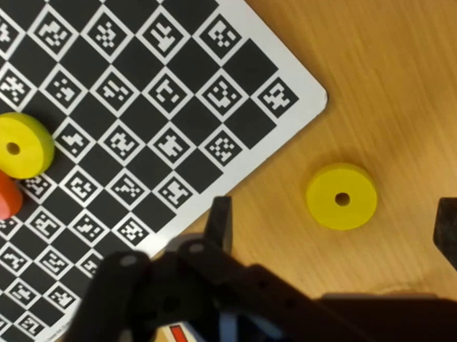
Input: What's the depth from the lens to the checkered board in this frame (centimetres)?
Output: Around 18.9 cm.
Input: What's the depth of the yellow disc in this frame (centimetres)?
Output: Around 20.0 cm.
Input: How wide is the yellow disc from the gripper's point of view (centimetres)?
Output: It measures about 3.7 cm.
